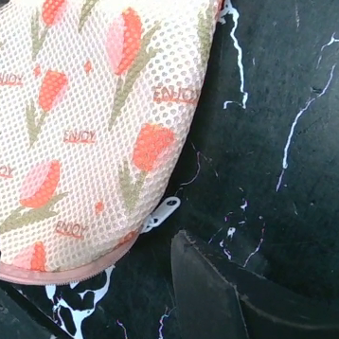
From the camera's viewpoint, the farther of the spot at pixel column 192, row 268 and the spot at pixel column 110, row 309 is the spot at pixel column 110, row 309.
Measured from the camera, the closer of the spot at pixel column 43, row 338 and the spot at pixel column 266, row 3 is the spot at pixel column 266, row 3.
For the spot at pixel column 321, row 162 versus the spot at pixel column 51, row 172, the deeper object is the spot at pixel column 51, row 172.
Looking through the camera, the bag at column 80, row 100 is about 20 cm away.
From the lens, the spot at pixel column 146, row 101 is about 18 cm away.
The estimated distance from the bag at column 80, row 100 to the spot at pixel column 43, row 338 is 15 cm.
